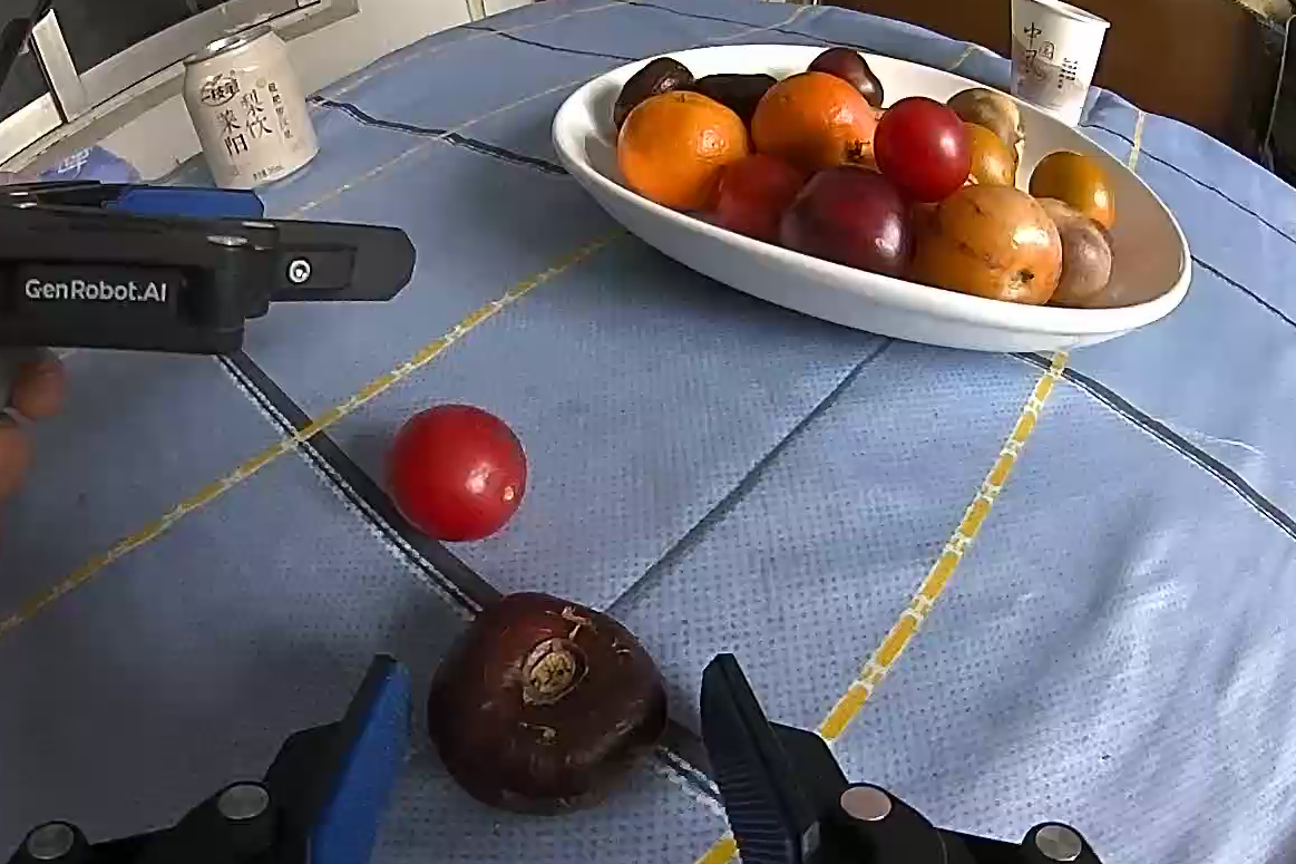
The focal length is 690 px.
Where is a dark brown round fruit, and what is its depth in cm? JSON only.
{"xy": [544, 700], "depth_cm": 11.5}
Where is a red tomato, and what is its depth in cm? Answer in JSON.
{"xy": [457, 468], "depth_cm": 14.5}
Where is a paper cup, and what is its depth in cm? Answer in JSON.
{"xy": [1058, 41], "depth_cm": 27.1}
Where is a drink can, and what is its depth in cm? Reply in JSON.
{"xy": [241, 86], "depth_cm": 28.6}
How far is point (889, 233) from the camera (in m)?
0.16
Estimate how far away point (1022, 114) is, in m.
0.25
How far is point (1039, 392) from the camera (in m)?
0.17
